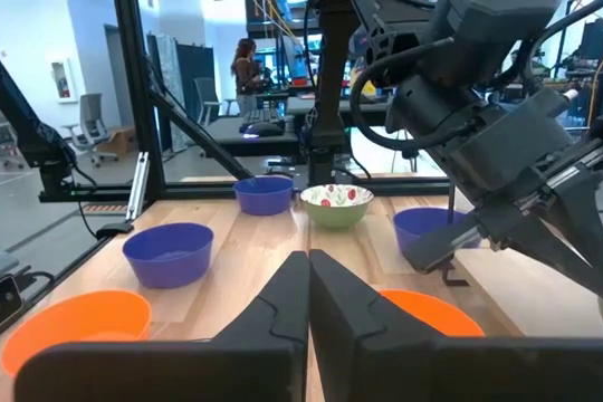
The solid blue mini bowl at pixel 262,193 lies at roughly 73 centimetres from the camera.
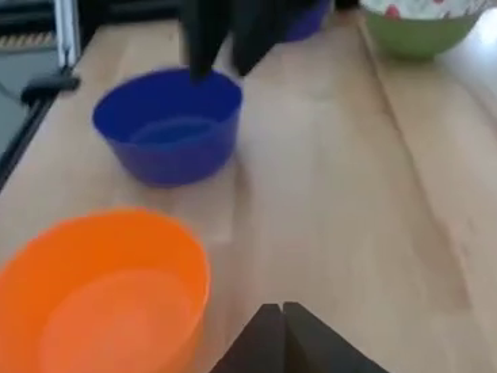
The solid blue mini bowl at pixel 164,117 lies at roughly 40 centimetres from the camera.
